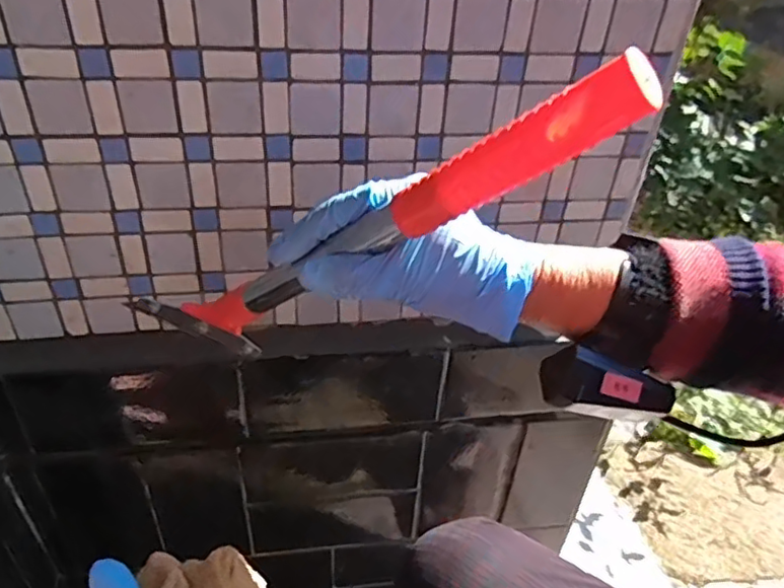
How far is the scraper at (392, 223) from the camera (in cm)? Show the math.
Edge pixels: (182, 331), (662, 89)
Real size: about 29.6 cm
Apparent size = sqrt((662 - 182)^2 + (331 - 89)^2) = 538 px
Focal length: about 620 px
Distance from the camera = focal length * real size / apparent size = 620 * 29.6 / 538 = 34.1 cm
